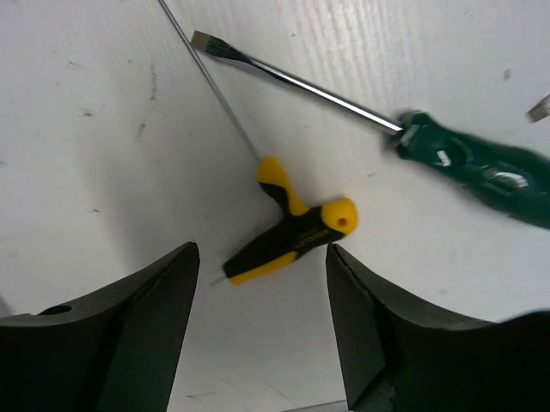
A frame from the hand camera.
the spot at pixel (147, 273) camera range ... 10.3 centimeters
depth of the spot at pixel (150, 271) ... 10.4 centimeters
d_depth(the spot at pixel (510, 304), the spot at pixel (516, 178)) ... 5.8 centimeters
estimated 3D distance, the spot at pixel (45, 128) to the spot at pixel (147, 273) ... 11.0 centimeters
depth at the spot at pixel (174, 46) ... 14.6 centimeters
